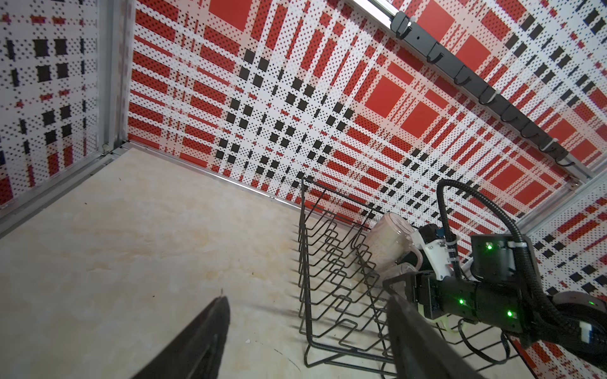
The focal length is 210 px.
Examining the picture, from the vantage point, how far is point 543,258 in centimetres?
67.3

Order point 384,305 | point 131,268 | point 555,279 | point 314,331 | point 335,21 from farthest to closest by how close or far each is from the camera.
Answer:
point 555,279 > point 384,305 > point 335,21 > point 314,331 > point 131,268

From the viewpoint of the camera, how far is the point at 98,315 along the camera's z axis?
251mm

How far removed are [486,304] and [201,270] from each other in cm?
43.3

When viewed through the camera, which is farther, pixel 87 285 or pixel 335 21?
pixel 335 21

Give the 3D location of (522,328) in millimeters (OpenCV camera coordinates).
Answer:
(275, 170, 273)

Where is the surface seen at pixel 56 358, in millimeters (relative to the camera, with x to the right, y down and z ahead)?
(-253, 160, 214)

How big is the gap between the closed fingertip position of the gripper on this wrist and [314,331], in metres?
0.322

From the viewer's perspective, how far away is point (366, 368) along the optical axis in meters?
0.356

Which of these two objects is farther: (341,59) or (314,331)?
(341,59)

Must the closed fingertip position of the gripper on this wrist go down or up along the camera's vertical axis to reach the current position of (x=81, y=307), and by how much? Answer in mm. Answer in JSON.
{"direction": "down", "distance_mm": 80}

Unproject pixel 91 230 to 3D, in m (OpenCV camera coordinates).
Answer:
(-0.319, 0.058, 0.312)

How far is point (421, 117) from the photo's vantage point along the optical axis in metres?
0.535

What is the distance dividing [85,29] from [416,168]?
760 mm

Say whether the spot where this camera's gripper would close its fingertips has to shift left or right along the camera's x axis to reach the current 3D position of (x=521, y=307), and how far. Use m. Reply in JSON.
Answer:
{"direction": "right", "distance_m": 0.279}

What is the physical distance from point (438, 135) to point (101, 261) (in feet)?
2.367

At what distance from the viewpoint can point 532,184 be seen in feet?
2.159

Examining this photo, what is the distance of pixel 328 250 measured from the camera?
0.534 m

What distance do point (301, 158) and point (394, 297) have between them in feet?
1.678

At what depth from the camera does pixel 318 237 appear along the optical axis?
0.548 metres

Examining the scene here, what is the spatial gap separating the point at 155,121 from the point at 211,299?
1.337 ft

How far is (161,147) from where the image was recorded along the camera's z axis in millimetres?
533

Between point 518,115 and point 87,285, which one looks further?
point 518,115

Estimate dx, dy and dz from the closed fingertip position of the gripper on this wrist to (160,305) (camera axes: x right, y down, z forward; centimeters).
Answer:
(-19.7, 9.7, 19.1)

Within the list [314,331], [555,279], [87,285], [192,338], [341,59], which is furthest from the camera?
[555,279]

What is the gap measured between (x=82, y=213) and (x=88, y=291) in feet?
0.416

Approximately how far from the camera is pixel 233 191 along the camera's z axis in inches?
20.79
